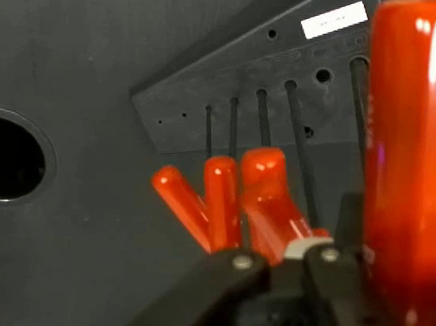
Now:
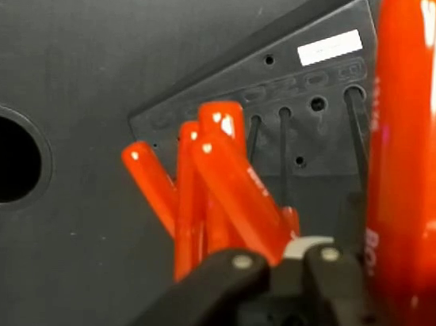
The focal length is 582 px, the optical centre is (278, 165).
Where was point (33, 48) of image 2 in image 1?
[16, 45]
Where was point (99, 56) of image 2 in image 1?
[85, 46]
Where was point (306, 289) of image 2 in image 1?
on the gripper
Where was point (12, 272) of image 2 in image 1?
[33, 260]
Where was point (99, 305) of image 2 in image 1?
[122, 279]
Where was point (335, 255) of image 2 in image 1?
on the gripper
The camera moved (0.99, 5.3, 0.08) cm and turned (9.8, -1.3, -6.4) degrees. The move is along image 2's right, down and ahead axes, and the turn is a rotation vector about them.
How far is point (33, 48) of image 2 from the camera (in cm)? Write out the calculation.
Match in image 1: (16, 45)
Lens distortion: small
With the camera's turn undone = (16, 45) rotated by (-9.8, 1.3, 6.4) degrees = (47, 120)
Parallax in y = 120 - 48 = 72 px
Pixels from centre = 120 - 165 = -45 px
Depth = (focal length · move down - pixels from centre · move ahead) / parallax = (582 · 5.3 - (-45) · 0.08) / 72 = (3084.6 - (-3.6)) / 72 = 3088.2 / 72 = 42.9 cm
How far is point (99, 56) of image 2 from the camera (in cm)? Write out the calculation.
Match in image 1: (85, 46)
Lens distortion: small
With the camera's turn undone = (85, 46) rotated by (-9.8, 1.3, 6.4) degrees = (112, 128)
Parallax in y = 128 - 56 = 72 px
Pixels from centre = 128 - 165 = -37 px
Depth = (focal length · move down - pixels from centre · move ahead) / parallax = (582 · 5.3 - (-37) · 0.08) / 72 = (3084.6 - (-2.96)) / 72 = 3087.56 / 72 = 42.9 cm
